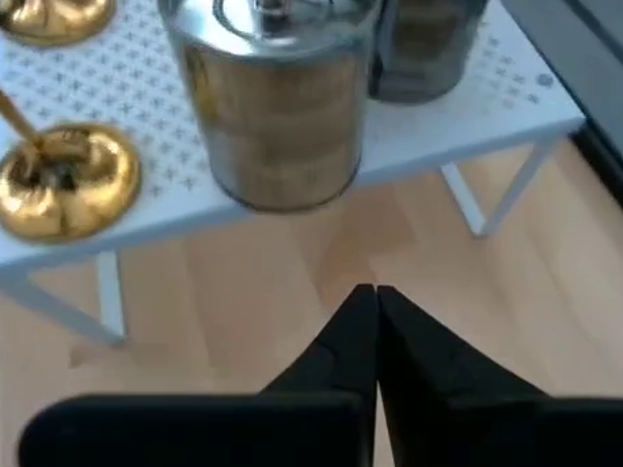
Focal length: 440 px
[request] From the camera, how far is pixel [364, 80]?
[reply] ~17.0 centimeters
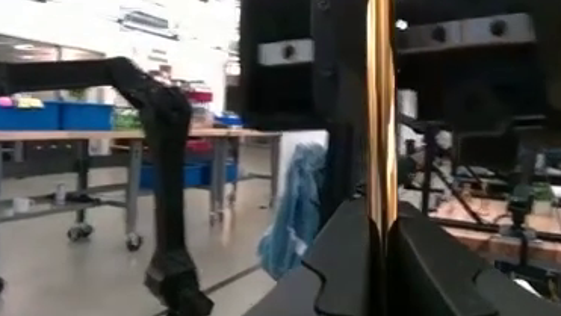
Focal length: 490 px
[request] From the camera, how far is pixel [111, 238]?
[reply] ~419.8 centimeters
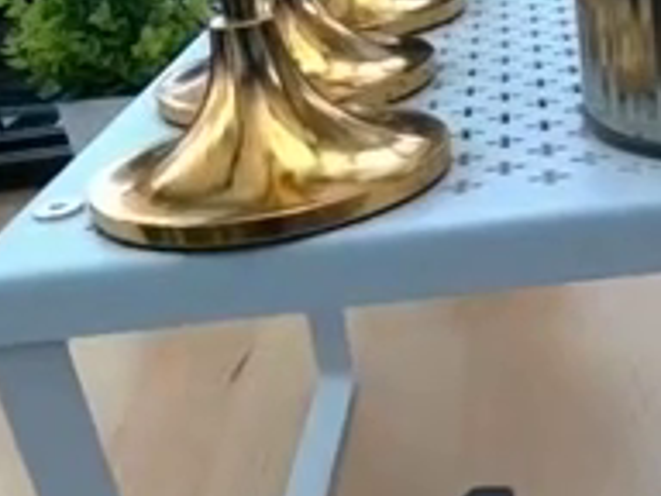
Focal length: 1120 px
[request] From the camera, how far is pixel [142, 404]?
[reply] ~47.1 centimeters
